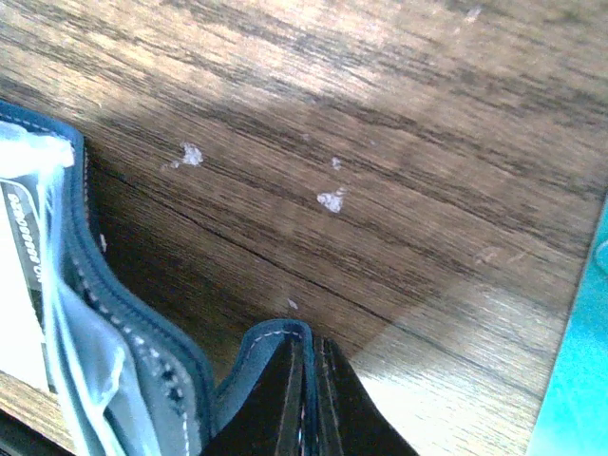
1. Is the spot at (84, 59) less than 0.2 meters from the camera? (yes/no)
Yes
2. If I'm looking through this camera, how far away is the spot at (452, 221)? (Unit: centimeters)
About 7 centimeters
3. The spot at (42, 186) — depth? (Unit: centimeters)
About 8 centimeters
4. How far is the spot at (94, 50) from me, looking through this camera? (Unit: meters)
About 0.08 meters
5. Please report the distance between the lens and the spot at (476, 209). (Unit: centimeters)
About 7 centimeters
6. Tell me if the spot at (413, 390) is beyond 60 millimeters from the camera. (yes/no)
Yes
